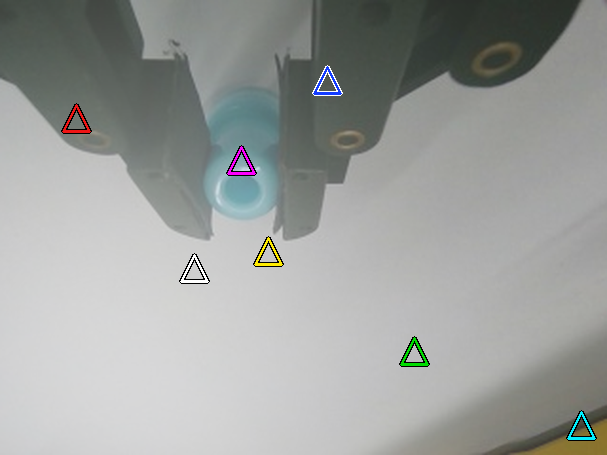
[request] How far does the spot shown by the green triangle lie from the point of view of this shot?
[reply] 7.1 inches
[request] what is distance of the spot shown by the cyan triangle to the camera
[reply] 8.3 inches
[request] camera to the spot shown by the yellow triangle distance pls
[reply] 5.8 inches
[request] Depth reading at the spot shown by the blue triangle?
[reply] 2.2 inches
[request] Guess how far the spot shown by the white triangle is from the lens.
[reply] 6.0 inches
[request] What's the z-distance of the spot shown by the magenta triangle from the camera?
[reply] 3.1 inches
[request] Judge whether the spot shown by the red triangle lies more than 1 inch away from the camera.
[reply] yep
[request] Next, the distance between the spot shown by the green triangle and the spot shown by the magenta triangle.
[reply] 5.3 inches
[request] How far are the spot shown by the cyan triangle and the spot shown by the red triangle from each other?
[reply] 10.1 inches
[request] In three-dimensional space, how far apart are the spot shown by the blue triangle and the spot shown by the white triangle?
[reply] 4.4 inches
